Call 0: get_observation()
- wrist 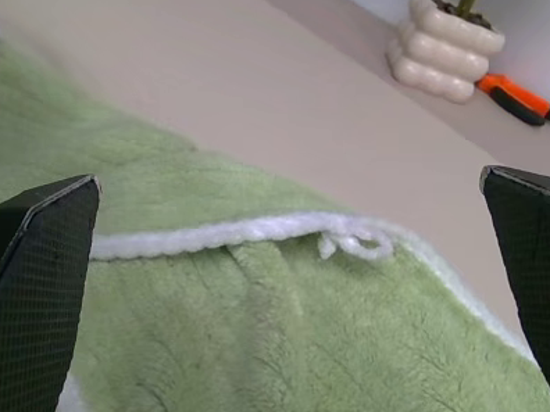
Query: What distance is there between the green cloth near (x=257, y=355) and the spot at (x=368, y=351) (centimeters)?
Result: 5.2 cm
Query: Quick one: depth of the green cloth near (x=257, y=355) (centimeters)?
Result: 21.9 cm
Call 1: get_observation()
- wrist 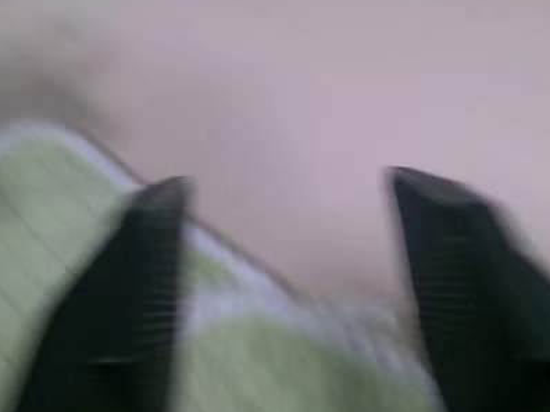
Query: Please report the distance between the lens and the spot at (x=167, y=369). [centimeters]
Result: 7.6 cm
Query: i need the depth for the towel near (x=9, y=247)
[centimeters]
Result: 24.8 cm
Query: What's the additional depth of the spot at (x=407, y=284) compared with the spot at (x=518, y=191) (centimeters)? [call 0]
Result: 19.9 cm
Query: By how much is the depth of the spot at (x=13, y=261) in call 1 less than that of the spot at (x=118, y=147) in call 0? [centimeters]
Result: 5.5 cm
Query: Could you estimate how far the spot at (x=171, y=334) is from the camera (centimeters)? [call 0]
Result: 21.1 cm
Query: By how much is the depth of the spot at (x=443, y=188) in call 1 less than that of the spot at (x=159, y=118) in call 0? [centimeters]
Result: 24.4 cm
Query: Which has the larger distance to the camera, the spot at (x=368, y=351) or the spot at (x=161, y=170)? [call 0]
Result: the spot at (x=161, y=170)
